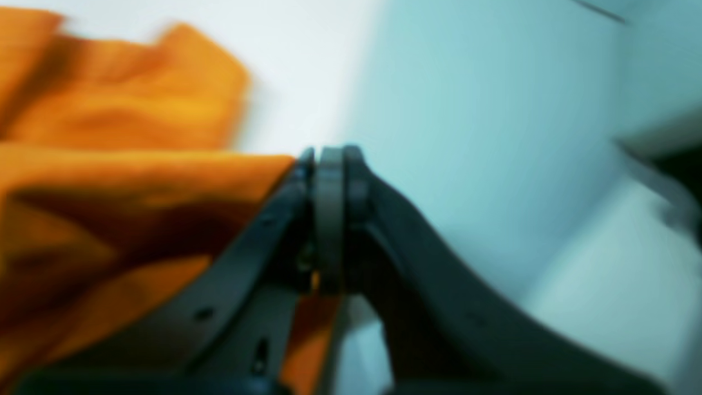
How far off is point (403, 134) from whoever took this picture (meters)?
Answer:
0.204 m
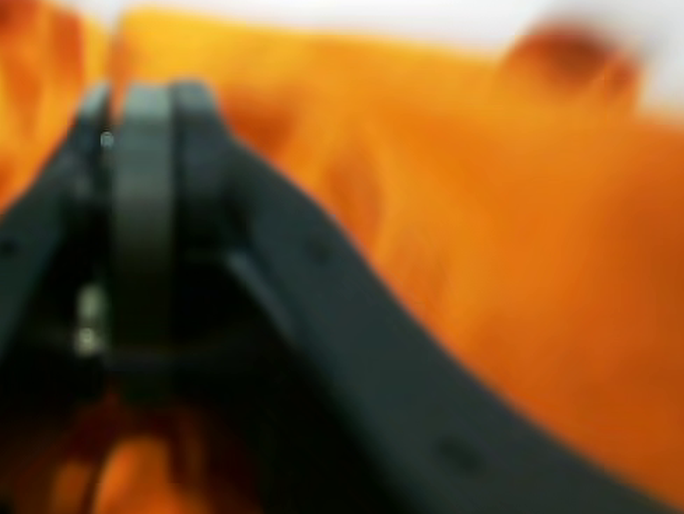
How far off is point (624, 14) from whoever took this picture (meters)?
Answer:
0.214 m
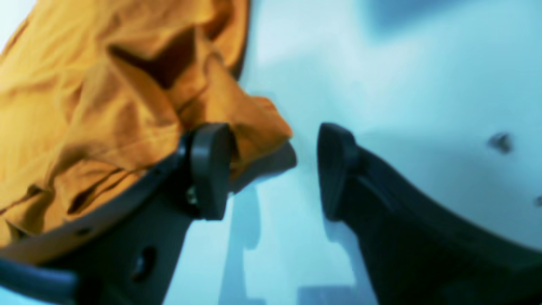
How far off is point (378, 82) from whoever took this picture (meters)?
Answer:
0.132 m
